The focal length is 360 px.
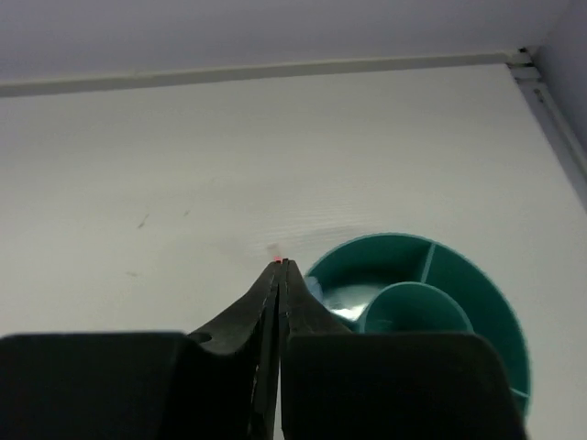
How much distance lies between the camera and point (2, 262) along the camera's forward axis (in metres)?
0.331

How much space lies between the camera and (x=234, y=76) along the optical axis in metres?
0.460

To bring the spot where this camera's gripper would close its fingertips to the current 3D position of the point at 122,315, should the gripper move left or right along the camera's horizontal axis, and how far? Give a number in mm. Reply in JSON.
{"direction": "left", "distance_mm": 144}

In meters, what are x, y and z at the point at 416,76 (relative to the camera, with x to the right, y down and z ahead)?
(0.155, -0.187, 0.459)

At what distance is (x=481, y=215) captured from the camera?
1.195ft

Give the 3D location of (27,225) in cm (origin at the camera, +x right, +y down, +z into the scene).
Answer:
(-26.1, 0.2, 35.0)

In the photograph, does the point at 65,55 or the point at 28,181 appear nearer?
the point at 28,181

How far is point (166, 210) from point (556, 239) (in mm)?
387

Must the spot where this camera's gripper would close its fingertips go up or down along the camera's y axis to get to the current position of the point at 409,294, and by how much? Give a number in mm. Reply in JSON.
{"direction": "down", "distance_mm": 23}

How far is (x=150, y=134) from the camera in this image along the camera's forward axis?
40.6 cm

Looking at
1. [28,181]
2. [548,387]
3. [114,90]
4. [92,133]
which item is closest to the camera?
[548,387]

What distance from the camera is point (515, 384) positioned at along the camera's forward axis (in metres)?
0.213

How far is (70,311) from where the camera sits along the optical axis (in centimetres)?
31.2

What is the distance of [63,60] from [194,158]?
9.13 inches

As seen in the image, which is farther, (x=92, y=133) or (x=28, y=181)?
(x=92, y=133)

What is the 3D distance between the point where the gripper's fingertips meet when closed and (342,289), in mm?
171

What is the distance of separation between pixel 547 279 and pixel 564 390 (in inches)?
3.75

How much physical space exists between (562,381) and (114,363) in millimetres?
370

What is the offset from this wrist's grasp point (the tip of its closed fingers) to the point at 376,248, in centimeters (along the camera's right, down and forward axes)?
(6.4, 0.0, 11.5)

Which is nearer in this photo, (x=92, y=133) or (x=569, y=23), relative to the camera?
(x=92, y=133)

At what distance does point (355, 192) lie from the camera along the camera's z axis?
1.230 ft

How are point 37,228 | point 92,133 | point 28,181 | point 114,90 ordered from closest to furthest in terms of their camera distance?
point 37,228, point 28,181, point 92,133, point 114,90

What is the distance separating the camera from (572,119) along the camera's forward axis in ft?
1.483

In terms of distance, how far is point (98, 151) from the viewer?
0.394 meters

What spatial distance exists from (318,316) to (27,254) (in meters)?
0.357

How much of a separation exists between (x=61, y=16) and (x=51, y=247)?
26.5 cm

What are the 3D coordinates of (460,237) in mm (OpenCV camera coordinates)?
(162, 15, 352)
